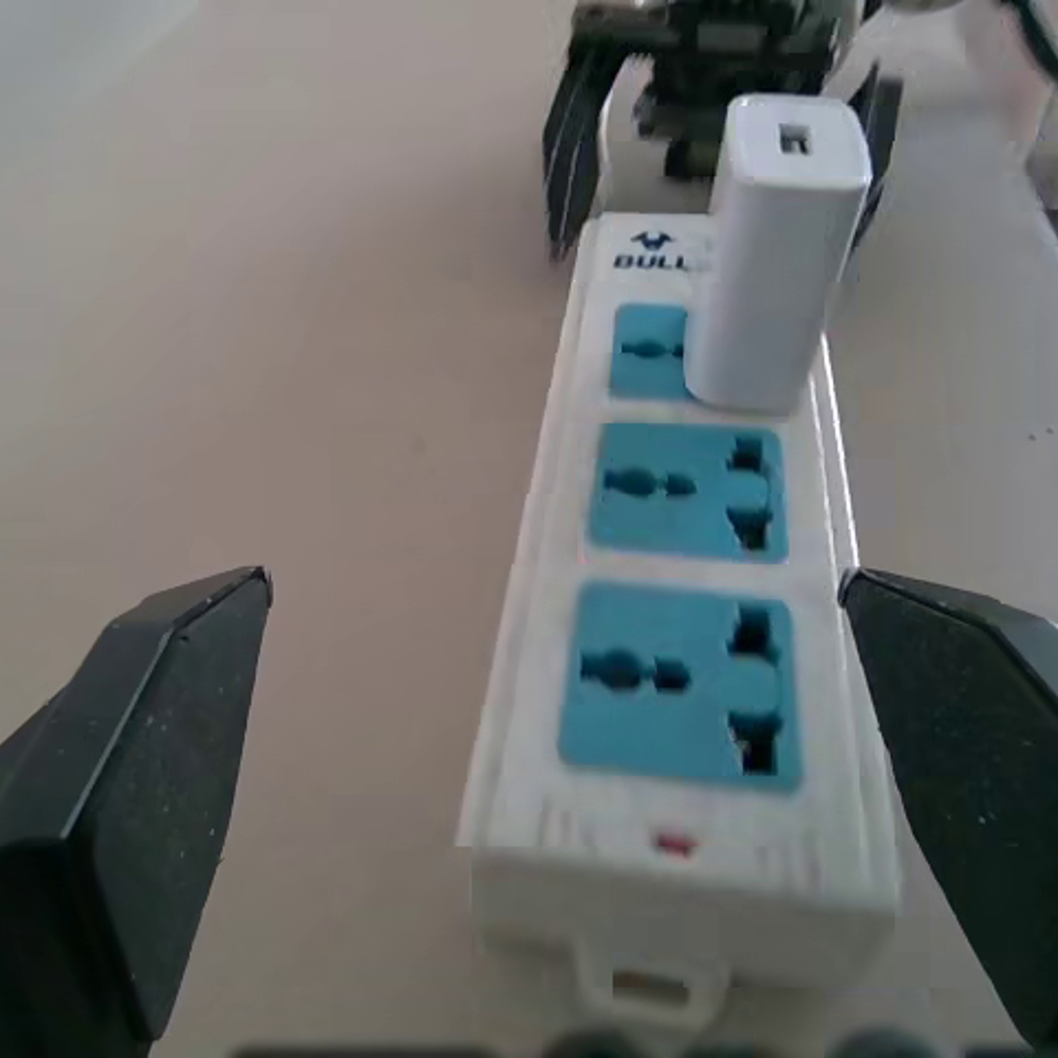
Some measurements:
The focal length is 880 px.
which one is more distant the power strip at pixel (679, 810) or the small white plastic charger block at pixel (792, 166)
small white plastic charger block
